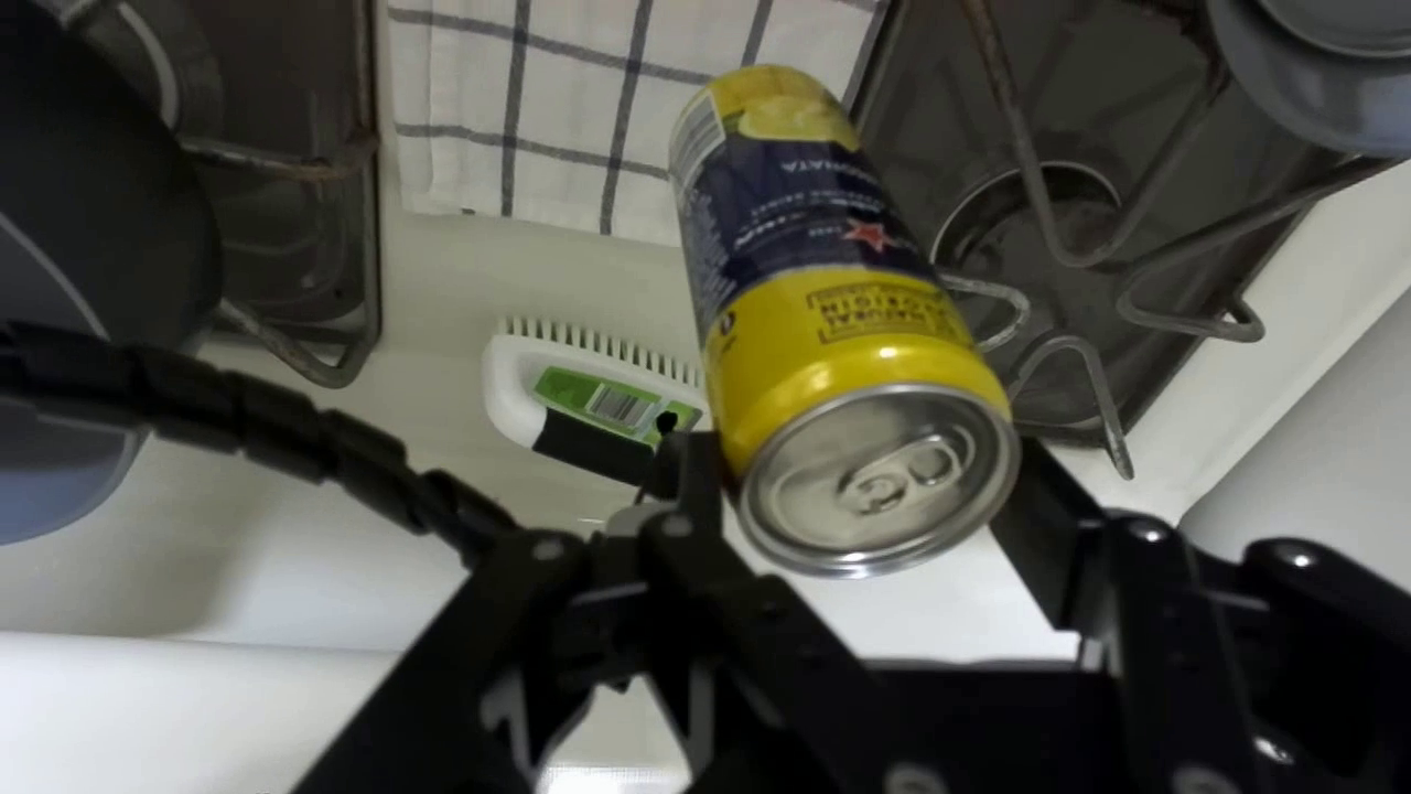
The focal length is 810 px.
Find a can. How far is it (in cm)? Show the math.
Location: (810, 232)
Edge pixels: (700, 352), (941, 285)
Span in pixels = √((941 − 700)² + (352 − 285)²) = 250 px
Physical span ≈ 4.8 cm
Depth = focal length × physical span / span in pixels = 810 × 4.8 / 250 = 15.6 cm
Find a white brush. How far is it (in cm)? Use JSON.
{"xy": [602, 403], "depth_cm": 35.6}
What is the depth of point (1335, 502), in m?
0.412
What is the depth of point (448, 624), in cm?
10.0
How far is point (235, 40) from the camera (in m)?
0.271
